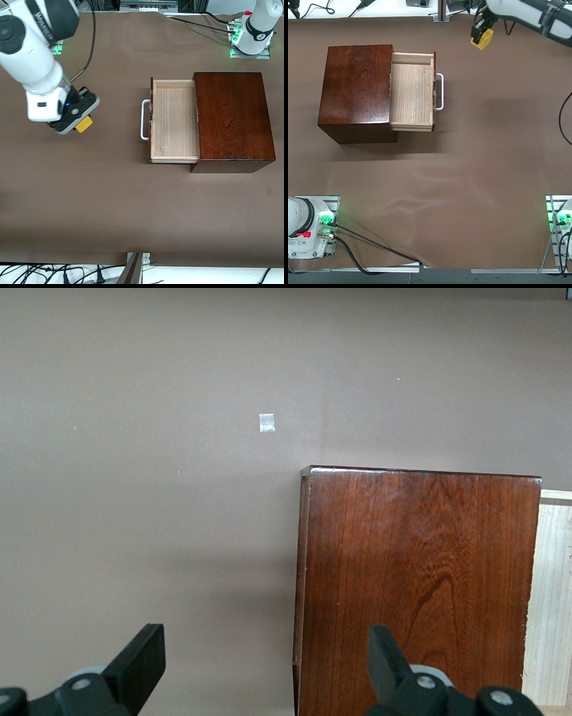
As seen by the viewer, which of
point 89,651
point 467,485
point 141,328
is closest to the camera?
point 467,485

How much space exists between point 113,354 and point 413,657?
0.619 meters

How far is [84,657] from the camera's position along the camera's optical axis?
0.592m

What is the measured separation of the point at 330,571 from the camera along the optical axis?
1.239 feet

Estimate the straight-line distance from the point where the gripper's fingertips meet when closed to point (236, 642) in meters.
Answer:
0.473

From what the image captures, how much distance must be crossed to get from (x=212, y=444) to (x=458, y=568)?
15.95 inches

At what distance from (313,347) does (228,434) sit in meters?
0.198

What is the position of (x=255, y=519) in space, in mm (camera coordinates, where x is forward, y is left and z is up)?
(583, 56, -23)

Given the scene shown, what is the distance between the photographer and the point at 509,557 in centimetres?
38.3

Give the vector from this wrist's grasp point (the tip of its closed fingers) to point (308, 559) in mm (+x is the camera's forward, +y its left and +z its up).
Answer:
(212, -32, 4)

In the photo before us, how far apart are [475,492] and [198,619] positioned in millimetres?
469

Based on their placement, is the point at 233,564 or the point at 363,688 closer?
the point at 363,688

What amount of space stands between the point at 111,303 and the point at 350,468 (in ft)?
1.594

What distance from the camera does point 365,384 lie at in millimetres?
571

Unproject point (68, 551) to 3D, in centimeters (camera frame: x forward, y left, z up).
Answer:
(57.8, 37.1, -7.7)

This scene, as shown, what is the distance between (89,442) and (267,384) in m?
0.309

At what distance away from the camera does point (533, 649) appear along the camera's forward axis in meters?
0.492

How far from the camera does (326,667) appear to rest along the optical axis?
386mm

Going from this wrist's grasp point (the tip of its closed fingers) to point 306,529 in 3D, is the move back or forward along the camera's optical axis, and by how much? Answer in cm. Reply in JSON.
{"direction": "forward", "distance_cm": 23.0}

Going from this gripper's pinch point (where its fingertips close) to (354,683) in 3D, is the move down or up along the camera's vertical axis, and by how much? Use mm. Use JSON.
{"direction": "down", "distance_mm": 139}

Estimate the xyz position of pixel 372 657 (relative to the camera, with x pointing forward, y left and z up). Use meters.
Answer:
(0.143, -0.035, -0.063)

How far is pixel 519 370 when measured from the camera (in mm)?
577

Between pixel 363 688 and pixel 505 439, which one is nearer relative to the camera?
pixel 363 688

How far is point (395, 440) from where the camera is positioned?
1.901 ft

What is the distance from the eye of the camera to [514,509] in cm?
37.9

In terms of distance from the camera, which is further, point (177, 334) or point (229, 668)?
point (229, 668)

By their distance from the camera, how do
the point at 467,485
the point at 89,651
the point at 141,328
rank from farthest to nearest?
the point at 89,651, the point at 141,328, the point at 467,485
